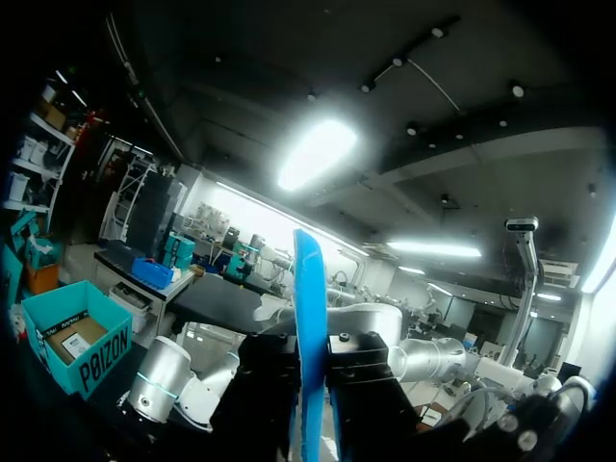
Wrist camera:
[request] I'd like the distance from the camera to pixel 207,140. In centimetres, please. Number only.
[reply] 411
[request] depth of pixel 416,165
In centimetres, please. Number only.
[reply] 196
[request] Taking pixel 414,87 as the reference, how far behind it is pixel 463,219 in depth? In centimetres, please. Number only.
[reply] 161
[request] Need depth of pixel 254,141 from the camera. In centimetres, please. Number only.
[reply] 348
[request] Do you think pixel 455,261 or pixel 414,161 is closer to the camera?
[reply] pixel 414,161
